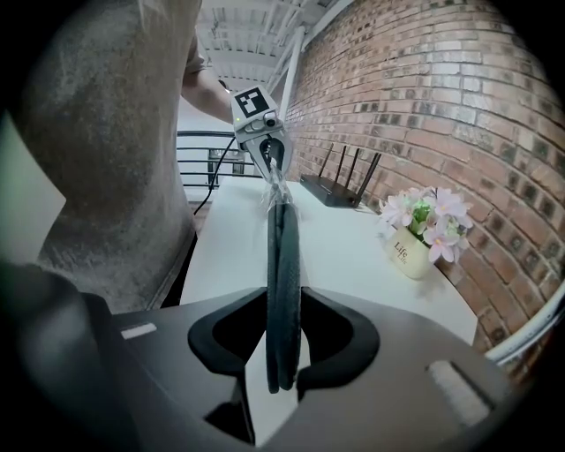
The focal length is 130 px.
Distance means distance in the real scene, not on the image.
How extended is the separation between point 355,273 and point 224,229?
26.5 cm

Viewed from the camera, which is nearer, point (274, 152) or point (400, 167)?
point (274, 152)

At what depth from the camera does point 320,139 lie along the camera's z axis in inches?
35.07

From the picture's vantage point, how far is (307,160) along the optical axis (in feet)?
3.61

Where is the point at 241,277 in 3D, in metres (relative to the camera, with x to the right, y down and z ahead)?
(-0.062, 0.080, 0.177)

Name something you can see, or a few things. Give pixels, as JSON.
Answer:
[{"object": "black footwear", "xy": [282, 255]}]

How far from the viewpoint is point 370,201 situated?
1.748 feet

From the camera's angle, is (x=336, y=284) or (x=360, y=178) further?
(x=360, y=178)

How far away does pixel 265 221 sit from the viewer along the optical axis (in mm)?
306

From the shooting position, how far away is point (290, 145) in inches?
10.34

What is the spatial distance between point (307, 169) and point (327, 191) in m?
0.74

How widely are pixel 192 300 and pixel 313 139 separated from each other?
121.8 cm

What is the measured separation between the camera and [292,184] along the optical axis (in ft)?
1.92

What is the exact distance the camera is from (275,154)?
29.0 centimetres

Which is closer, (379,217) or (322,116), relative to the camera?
(379,217)

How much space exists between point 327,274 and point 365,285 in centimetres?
7.5

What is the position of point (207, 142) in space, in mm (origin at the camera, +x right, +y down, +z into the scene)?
(-1334, -1372, 1917)

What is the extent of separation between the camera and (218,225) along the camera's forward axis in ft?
0.85
